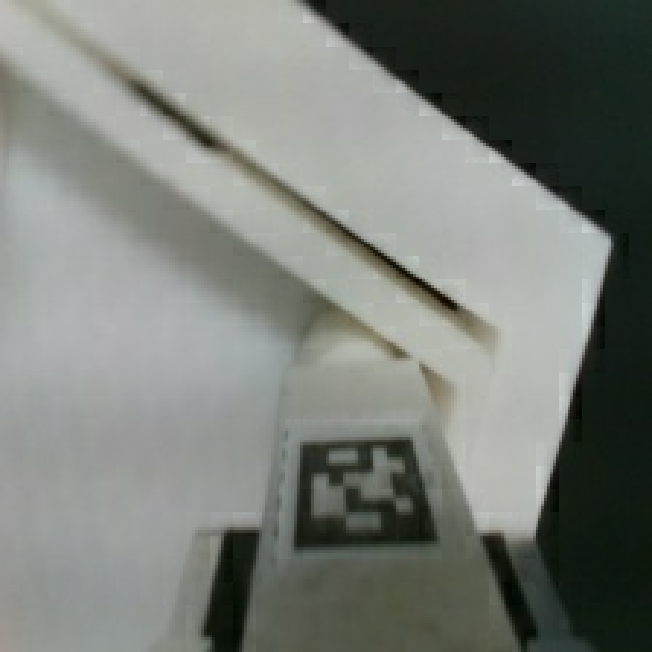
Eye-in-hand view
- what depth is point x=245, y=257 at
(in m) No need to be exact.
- 0.13 m.
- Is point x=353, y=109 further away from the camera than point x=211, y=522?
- No.
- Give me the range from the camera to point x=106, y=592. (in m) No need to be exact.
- 0.14 m.
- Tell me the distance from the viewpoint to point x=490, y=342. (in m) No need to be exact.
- 0.11 m.
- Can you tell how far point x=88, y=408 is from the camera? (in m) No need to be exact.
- 0.13 m.
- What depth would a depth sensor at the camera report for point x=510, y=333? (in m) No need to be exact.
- 0.11 m.
